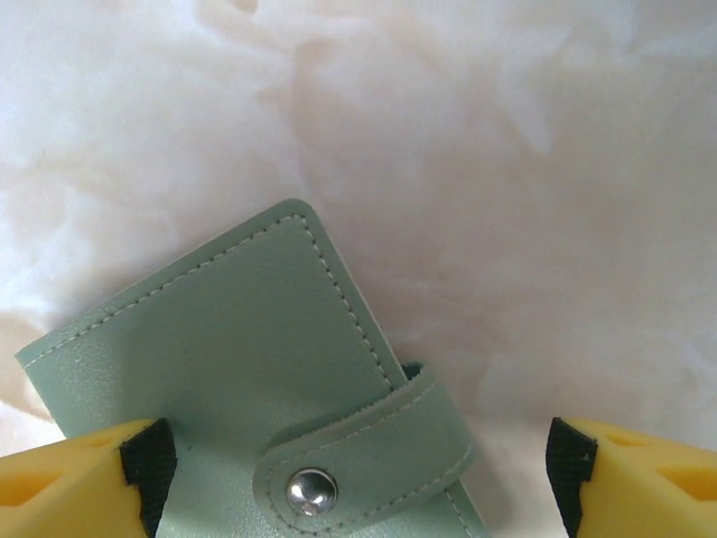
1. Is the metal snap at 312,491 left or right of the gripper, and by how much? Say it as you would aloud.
one centimetre to the left
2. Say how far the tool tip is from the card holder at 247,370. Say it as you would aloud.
three centimetres
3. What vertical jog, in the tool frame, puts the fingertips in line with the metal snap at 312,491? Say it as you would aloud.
one centimetre down
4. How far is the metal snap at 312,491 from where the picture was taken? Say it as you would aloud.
nine centimetres
